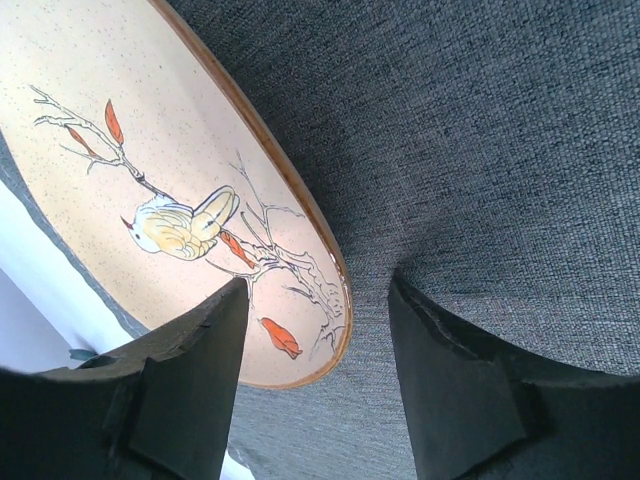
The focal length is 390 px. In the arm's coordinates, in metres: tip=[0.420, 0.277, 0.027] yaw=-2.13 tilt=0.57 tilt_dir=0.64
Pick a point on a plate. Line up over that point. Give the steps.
Plate: at (158, 180)
Spot straight below the gripper: (318, 284)
Error right in the image ≈ -0.084 m
Error up in the image ≈ 0.018 m
Image right, in the arm's axes = (cos(yaw), sin(yaw)) = (cos(-2.13), sin(-2.13)) = (-0.531, -0.848)
Image up, in the arm's axes = (-sin(yaw), cos(yaw)) = (0.848, -0.531)
Move = error right × image right + error up × image up = -0.084 × (-0.531, -0.848) + 0.018 × (0.848, -0.531) = (0.060, 0.062) m
New position = tip + move = (0.420, 0.277) + (0.060, 0.062) = (0.480, 0.339) m
Distance to move = √(0.060² + 0.062²) = 0.086 m
Lined up before moving (within 0.02 m)? 0.086 ≥ 0.02, so no
